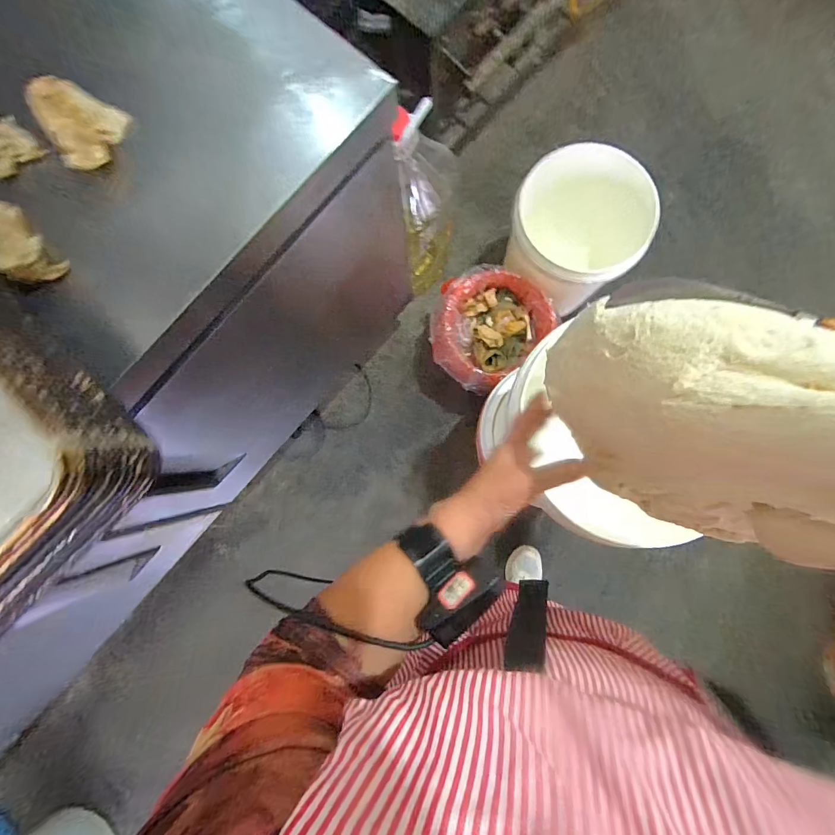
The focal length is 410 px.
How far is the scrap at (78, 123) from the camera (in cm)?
45.4
